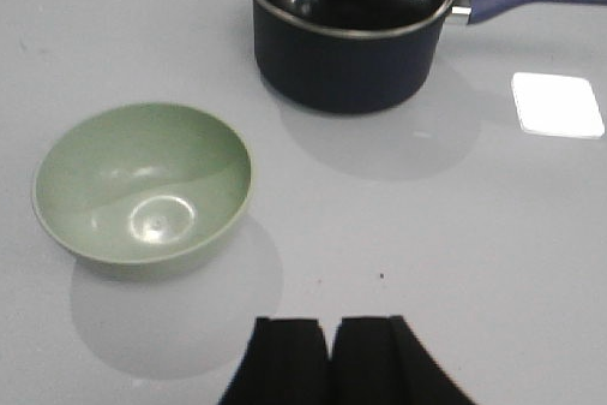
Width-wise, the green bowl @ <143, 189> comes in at 5.2in.
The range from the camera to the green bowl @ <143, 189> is 17.4in.
